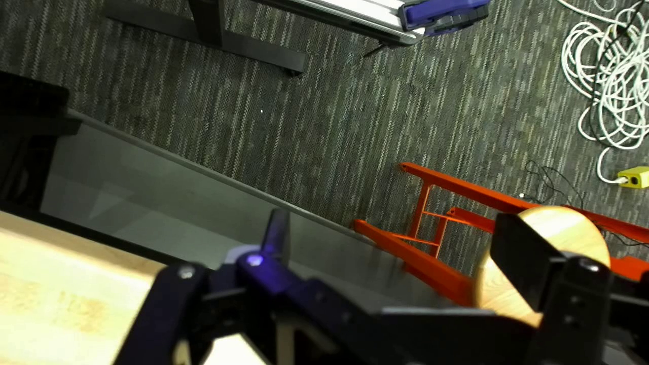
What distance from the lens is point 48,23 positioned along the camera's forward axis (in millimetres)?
1120

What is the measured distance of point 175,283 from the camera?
0.328ft

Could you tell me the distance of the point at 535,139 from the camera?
1588 mm

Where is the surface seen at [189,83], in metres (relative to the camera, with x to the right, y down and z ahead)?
(-0.447, -0.325, 1.226)

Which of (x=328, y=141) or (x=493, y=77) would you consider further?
(x=493, y=77)

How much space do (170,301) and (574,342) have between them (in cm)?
9.0

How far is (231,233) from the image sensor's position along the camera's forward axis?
1.285 meters

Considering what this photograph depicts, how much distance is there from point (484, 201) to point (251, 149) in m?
0.768

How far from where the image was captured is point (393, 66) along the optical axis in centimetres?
139.1

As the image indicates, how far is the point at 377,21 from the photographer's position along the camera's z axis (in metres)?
0.393

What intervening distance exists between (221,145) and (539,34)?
1.348 metres

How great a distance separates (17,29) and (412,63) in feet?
4.198

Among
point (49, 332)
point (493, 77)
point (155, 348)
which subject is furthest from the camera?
point (493, 77)

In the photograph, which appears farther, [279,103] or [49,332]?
[279,103]

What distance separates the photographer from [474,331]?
8.8cm

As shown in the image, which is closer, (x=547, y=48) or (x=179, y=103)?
(x=179, y=103)

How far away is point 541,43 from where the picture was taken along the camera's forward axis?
1.538m

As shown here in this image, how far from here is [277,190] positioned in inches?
52.64

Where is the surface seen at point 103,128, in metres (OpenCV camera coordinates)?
(-0.700, -0.171, 1.178)

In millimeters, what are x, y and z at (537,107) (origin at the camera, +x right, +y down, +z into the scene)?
(896, -318, 1571)

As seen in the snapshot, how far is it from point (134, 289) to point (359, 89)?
3.920 feet

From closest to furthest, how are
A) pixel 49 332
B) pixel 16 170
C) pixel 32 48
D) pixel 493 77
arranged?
pixel 49 332 < pixel 16 170 < pixel 32 48 < pixel 493 77

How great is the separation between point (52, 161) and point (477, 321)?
137.0cm
